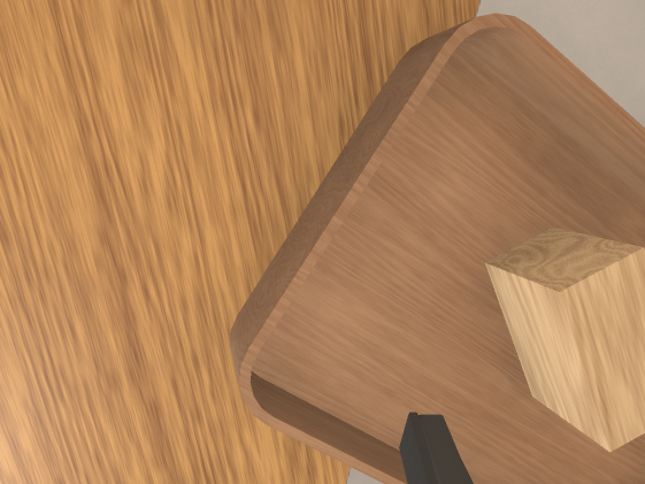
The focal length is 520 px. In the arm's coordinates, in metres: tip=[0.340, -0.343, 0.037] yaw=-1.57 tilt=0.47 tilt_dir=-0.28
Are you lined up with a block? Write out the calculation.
Block: at (578, 328)
Going straight down, the gripper lands at: (164, 292)
Error right in the image: about 0.155 m
Error up in the image: about -0.009 m
Image right, in the arm's axes = (cos(yaw), sin(yaw)) = (cos(-1.57), sin(-1.57)) = (0.001, -1.000)
Image up, in the arm's axes = (-sin(yaw), cos(yaw)) = (1.000, 0.001)
Move = error right * image right + error up * image up = 0.155 * (0.001, -1.000) + (-0.009) * (1.000, 0.001) = (-0.009, -0.155) m
Goal = tip + move = (0.340, -0.343) + (-0.009, -0.155) = (0.331, -0.498) m
Distance to move = sqrt((-0.009)^2 + (-0.155)^2) = 0.155 m
Lined up (within 0.02 m)? 0.155 >= 0.02, so no
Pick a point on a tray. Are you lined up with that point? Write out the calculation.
Tray: at (434, 289)
Going straight down, the gripper lands at: (164, 292)
Error right in the image: about 0.121 m
Error up in the image: about -0.005 m
Image right, in the arm's axes = (cos(yaw), sin(yaw)) = (cos(-1.57), sin(-1.57)) = (0.001, -1.000)
Image up, in the arm's axes = (-sin(yaw), cos(yaw)) = (1.000, 0.001)
Move = error right * image right + error up * image up = 0.121 * (0.001, -1.000) + (-0.005) * (1.000, 0.001) = (-0.005, -0.121) m
Goal = tip + move = (0.340, -0.343) + (-0.005, -0.121) = (0.335, -0.464) m
Distance to move = sqrt((-0.005)^2 + (-0.121)^2) = 0.121 m
Lined up (within 0.02 m)? 0.121 >= 0.02, so no
